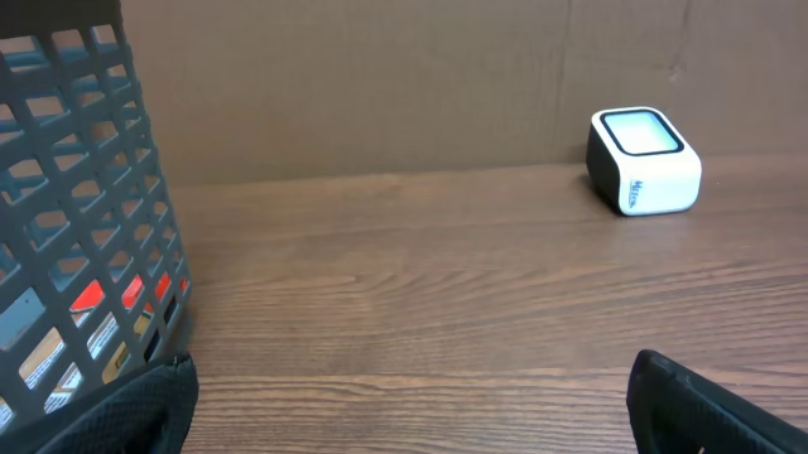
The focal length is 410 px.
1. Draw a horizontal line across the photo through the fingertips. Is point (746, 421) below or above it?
below
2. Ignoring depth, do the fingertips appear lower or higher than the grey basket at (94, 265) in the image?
lower
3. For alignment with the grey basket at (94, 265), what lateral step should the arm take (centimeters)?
16.0 cm to the left
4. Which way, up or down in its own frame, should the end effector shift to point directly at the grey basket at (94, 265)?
down
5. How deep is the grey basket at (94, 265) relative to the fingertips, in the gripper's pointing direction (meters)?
roughly 0.108 m
